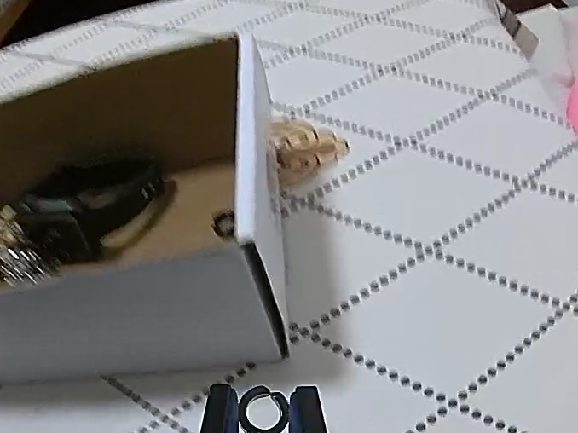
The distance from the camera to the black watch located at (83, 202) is 22.6 centimeters.
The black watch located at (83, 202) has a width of 6.9 centimeters.
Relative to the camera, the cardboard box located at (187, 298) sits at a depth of 16.2 centimeters.
